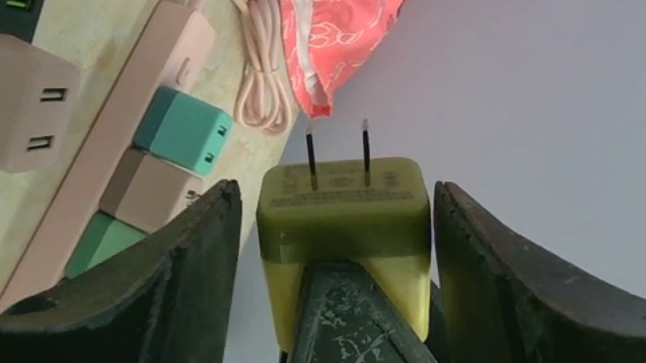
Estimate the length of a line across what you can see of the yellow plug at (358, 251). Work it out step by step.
Real size ≈ 3.9 cm
Edge pixels: (263, 260), (430, 245)
Size in pixels = sqrt((430 - 263)^2 + (260 - 245)^2) = 168 px
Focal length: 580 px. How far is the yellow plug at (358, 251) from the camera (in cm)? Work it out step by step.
Depth = focal length * real size / size in pixels = 580 * 3.9 / 168 = 13.5 cm
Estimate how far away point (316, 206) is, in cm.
13.1
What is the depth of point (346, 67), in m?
0.776
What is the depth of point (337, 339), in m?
0.135
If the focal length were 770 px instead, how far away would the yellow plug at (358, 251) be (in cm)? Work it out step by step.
Depth = focal length * real size / size in pixels = 770 * 3.9 / 168 = 17.9 cm
